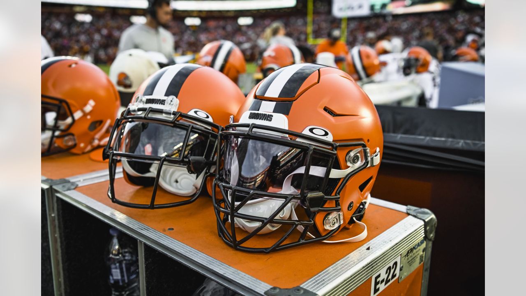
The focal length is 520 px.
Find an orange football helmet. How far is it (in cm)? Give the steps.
Location: (297, 161)
Edges: (248, 251), (346, 74)
Apparent span = √((346 - 248)² + (251 - 74)²) = 202 px
Real span ≈ 30.8 cm
Distance from the camera = focal length · real span / apparent span = 520 · 30.8 / 202 = 79.3 cm
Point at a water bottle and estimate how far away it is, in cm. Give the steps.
Location: (122, 265)
Edges: (117, 229), (126, 295)
Apparent span = √((126 - 117)² + (295 - 229)²) = 67 px
Real span ≈ 14.2 cm
Distance from the camera = focal length · real span / apparent span = 520 · 14.2 / 67 = 110.2 cm
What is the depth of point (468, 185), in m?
1.083
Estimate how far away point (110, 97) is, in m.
1.289
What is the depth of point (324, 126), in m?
0.781
